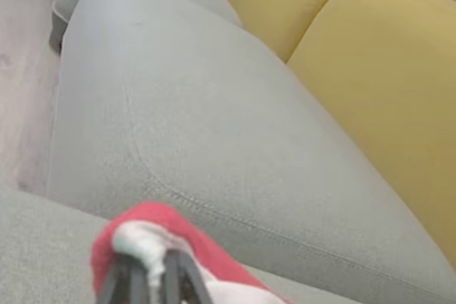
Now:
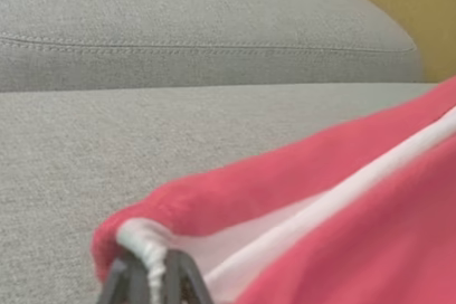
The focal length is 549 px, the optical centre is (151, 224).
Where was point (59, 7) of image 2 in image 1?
[213, 180]
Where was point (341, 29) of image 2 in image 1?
[410, 267]
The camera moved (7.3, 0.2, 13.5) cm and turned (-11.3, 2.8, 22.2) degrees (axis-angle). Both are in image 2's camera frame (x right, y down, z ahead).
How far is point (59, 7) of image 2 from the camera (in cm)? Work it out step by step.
Same point in image 1: (213, 180)
Lens distortion: small
Without the rotation = (213, 180) rotated by (11.3, -2.8, -22.2) degrees = (145, 55)
Disparity in x = 145 - 59 = 86 px
Pixels from centre = 145 - 151 = -6 px
Depth = (focal length * move right - pixels from centre * move ahead) / disparity = (549 * 7.3 - (-6) * 13.5) / 86 = (4007.7 - (-81)) / 86 = 4088.7 / 86 = 47.5 cm
